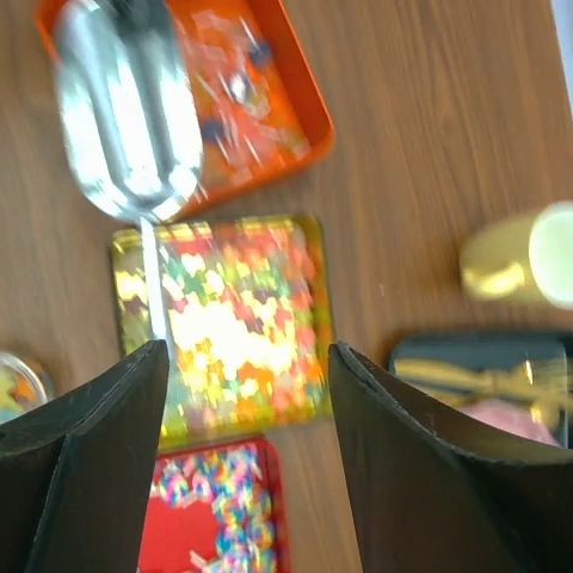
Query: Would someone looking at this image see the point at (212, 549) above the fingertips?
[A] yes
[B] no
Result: B
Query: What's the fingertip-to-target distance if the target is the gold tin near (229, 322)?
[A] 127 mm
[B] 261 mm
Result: B
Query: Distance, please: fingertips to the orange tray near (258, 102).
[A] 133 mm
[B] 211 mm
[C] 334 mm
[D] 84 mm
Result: C
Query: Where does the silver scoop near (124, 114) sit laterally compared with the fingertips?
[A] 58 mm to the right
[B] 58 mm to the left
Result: B
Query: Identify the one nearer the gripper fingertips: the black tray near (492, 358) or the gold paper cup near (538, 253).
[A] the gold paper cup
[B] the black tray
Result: A
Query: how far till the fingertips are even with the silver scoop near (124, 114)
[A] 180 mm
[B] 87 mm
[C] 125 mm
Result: C
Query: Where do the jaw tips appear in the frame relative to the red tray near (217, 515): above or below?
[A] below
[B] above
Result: B
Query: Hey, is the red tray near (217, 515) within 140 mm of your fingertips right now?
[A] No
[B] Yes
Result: A
